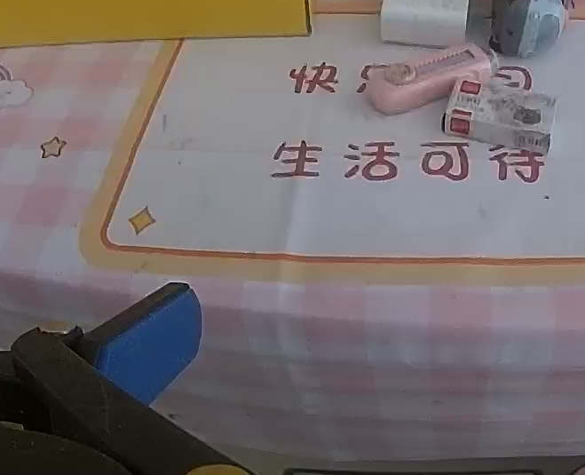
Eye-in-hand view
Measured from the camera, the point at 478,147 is 32.6 cm away.
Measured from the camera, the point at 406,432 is 31.1 cm away.
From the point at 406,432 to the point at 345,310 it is 7.9 cm.
